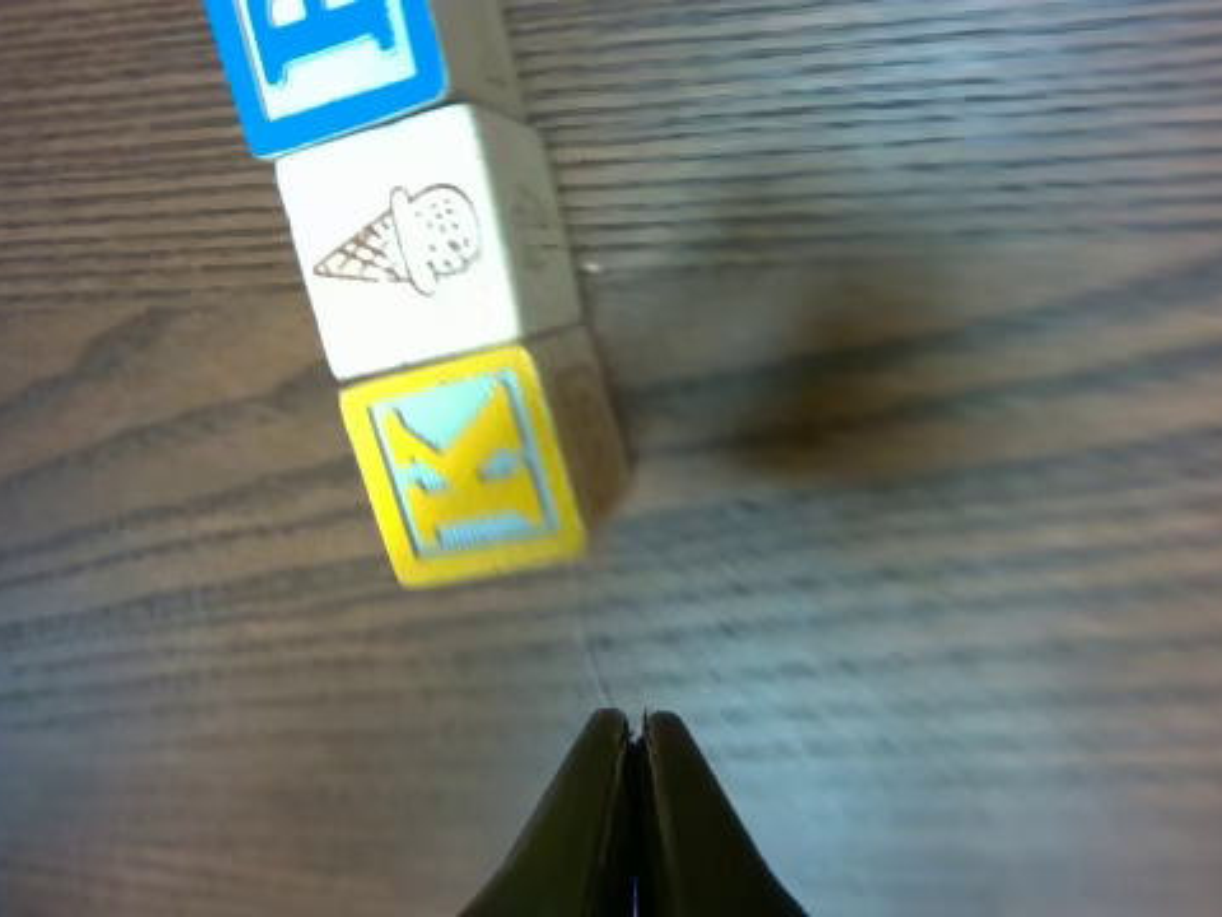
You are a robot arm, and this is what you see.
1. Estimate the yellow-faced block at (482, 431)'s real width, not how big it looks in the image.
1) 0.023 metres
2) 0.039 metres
2
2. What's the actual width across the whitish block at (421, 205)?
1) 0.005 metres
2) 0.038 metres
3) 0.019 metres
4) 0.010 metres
2
